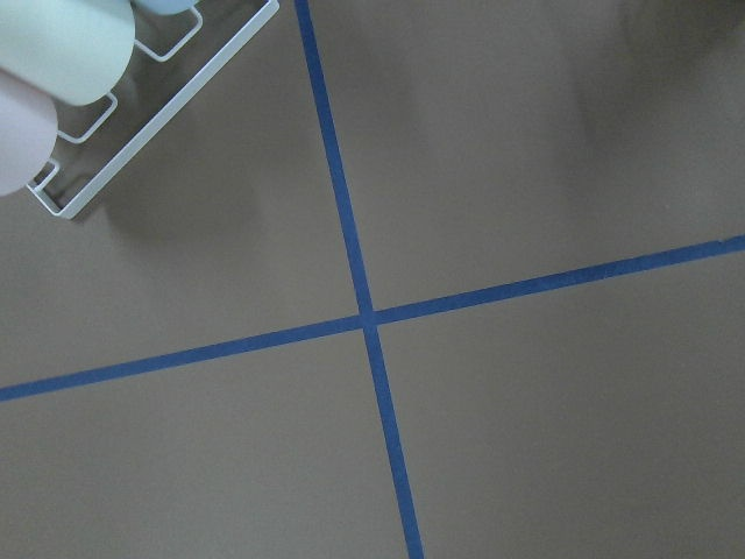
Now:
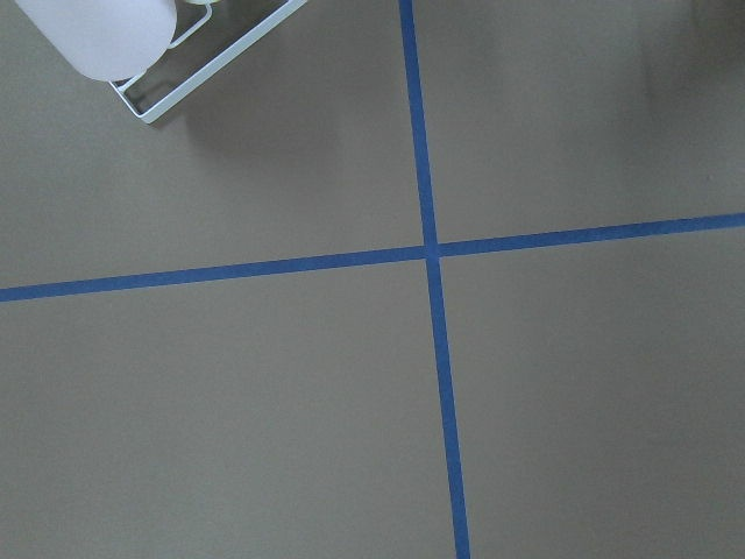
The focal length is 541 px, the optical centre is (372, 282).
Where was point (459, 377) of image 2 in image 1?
[410, 454]
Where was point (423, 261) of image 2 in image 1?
[360, 331]
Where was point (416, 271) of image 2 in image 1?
[353, 343]
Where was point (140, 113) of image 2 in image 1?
[58, 210]
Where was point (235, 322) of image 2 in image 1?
[173, 414]
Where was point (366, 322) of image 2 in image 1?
[306, 402]
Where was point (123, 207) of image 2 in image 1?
[53, 307]
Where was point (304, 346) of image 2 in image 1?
[245, 434]
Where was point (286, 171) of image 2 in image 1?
[210, 252]
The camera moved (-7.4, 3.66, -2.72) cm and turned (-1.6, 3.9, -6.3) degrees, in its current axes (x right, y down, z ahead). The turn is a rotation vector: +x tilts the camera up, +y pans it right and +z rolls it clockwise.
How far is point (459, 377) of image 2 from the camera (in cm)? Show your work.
Same point in image 1: (410, 454)
Lens distortion: small
With the camera's turn undone = (410, 454) rotated by (1.6, -3.9, 6.3) degrees = (355, 438)
Disparity in x = 355 − 459 = -104 px
Pixels from centre = 355 − 372 = -17 px
Depth = (focal length × move right − pixels from centre × move ahead) / disparity = (541 × (-7.4) − (-17) × (-2.72)) / (-104) = (-4003.4 − 46.24) / (-104) = -4049.64 / (-104) = 38.9 cm
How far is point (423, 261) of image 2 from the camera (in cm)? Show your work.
Same point in image 1: (360, 331)
Lens distortion: small
With the camera's turn undone = (360, 331) rotated by (1.6, -3.9, 6.3) degrees = (319, 312)
Disparity in x = 319 − 423 = -104 px
Pixels from centre = 319 − 372 = -53 px
Depth = (focal length × move right − pixels from centre × move ahead) / disparity = (541 × (-7.4) − (-53) × (-2.72)) / (-104) = (-4003.4 − 144.16) / (-104) = -4147.56 / (-104) = 39.9 cm
